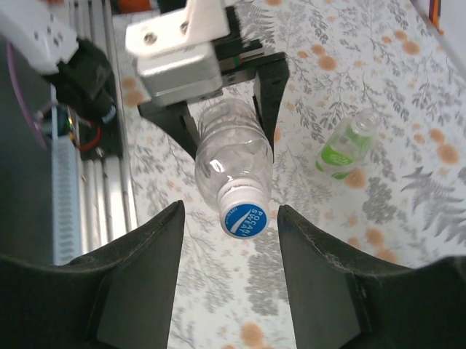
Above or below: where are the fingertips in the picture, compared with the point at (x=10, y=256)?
In the picture, the fingertips are above the point at (x=10, y=256).
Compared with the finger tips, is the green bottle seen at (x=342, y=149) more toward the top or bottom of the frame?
The green bottle seen at (x=342, y=149) is nearer the top of the frame than the finger tips.
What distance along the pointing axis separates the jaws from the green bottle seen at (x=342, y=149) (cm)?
Still 20.9 cm.
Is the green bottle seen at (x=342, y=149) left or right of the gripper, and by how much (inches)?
Maybe 6.1 in right.
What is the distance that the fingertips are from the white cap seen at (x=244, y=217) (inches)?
It's 0.7 in.
